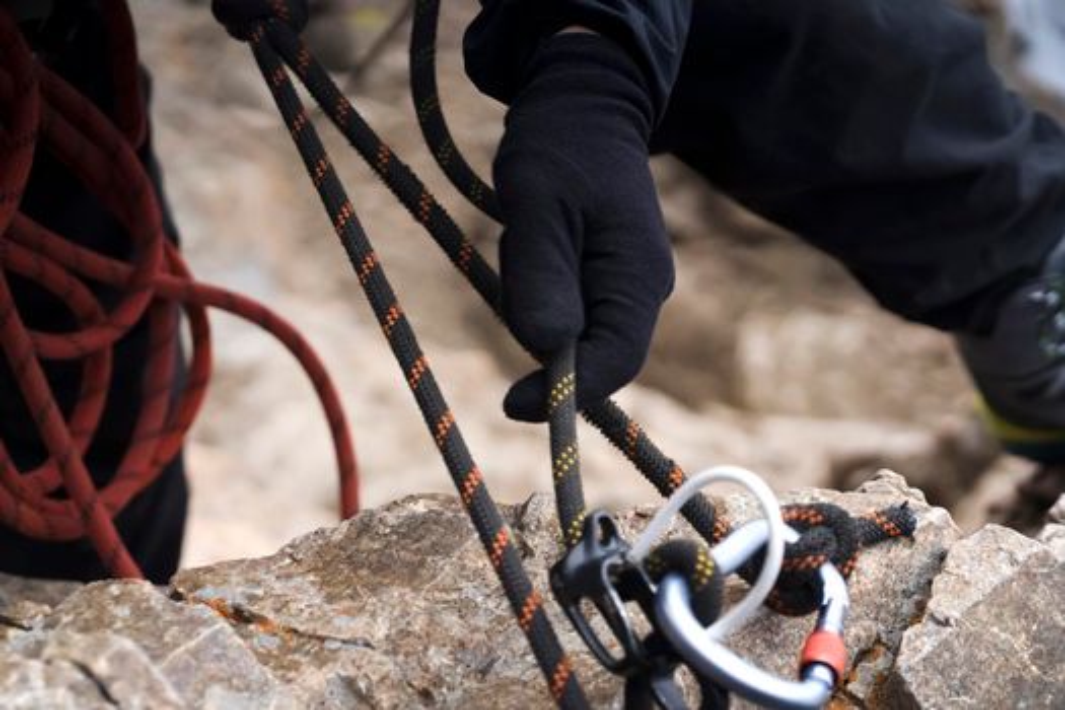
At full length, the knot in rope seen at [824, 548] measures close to eighty millimetres.
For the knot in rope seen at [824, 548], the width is forty millimetres.
